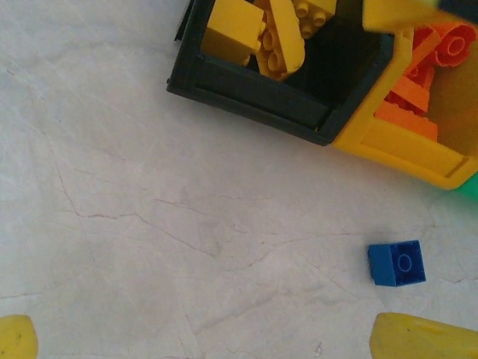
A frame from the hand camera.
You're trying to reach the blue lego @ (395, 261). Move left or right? Right
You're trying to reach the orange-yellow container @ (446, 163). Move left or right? Right
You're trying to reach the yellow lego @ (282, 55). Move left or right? Right
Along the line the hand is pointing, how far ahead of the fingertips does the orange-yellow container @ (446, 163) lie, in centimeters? 17.1 cm
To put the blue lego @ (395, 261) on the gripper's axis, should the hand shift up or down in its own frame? Down
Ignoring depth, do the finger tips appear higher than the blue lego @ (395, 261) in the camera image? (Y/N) N
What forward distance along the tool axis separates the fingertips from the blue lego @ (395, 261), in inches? 5.4 in
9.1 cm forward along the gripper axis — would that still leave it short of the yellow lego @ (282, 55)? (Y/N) Y
